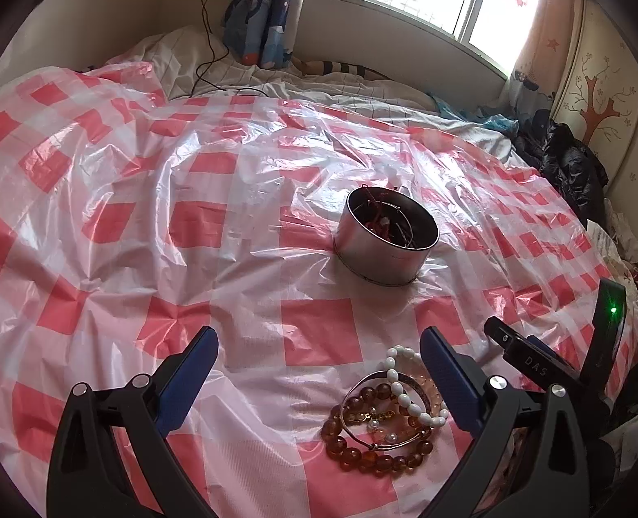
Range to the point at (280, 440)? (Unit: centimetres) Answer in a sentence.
In camera coordinates, the point at (280, 440) has a depth of 11.8 cm.
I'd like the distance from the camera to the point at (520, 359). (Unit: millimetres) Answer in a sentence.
The point at (520, 359) lies at roughly 137 mm from the camera.
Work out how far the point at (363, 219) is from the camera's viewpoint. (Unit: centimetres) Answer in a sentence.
The camera is separated from the point at (363, 219) by 25.8 cm.
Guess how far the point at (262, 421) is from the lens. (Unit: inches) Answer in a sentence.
The range from the camera to the point at (262, 421) is 4.9 in.
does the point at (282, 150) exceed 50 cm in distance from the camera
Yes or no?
No.
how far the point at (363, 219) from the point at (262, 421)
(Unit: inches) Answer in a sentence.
The actual distance between the point at (363, 219) and the point at (262, 421) is close to 8.2 in.
